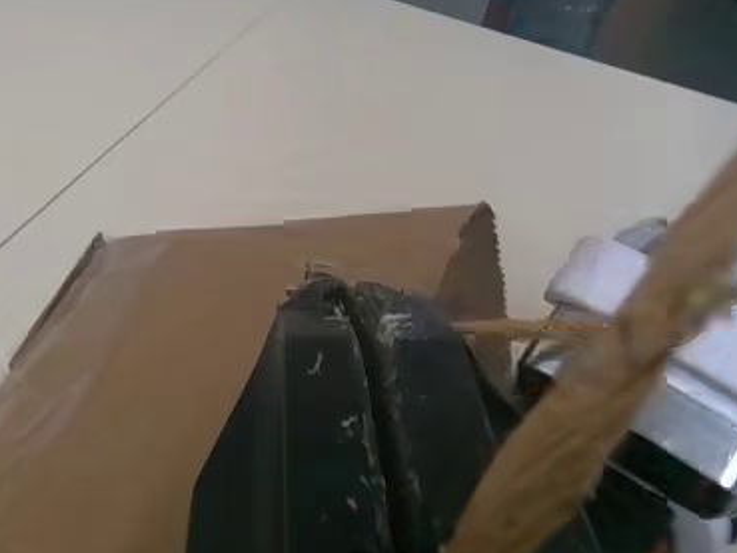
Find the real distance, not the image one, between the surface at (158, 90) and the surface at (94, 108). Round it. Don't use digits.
Two inches.
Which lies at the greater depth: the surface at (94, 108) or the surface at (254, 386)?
The surface at (94, 108).
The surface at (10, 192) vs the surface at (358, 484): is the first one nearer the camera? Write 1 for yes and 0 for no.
0
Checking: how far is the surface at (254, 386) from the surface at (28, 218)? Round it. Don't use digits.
Thirteen inches.
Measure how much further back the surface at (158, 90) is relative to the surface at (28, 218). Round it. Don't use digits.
Four inches.
